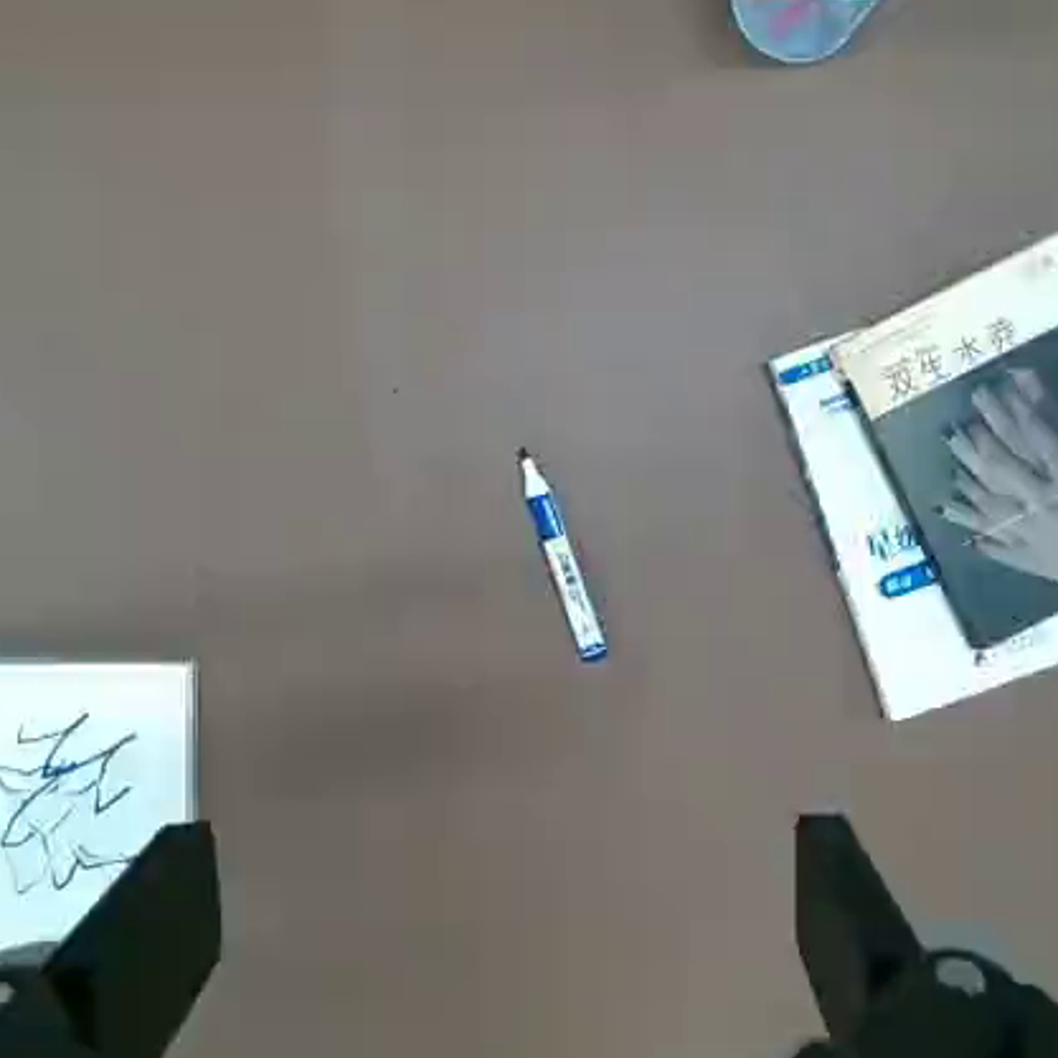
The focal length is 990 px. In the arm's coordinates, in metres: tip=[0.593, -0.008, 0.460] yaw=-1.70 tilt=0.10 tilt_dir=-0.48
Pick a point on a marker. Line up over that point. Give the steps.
Marker: at (567, 556)
Going straight down, the gripper lands at: (532, 554)
Error right in the image ≈ 0.021 m
Error up in the image ≈ -0.001 m
Image right, in the arm's axes = (cos(yaw), sin(yaw)) = (cos(-1.70), sin(-1.70)) = (-0.129, -0.992)
Image up, in the arm's axes = (-sin(yaw), cos(yaw)) = (0.992, -0.129)
Move = error right × image right + error up × image up = 0.021 × (-0.129, -0.992) + (-0.001) × (0.992, -0.129) = (-0.004, -0.021) m
Target = tip + move = (0.593, -0.008) + (-0.004, -0.021) = (0.589, -0.029) m
Length of the move = √((-0.004)² + (-0.021)²) = 0.021 m
Lined up to begin with (within 0.02 m)? 0.021 ≥ 0.02, so no
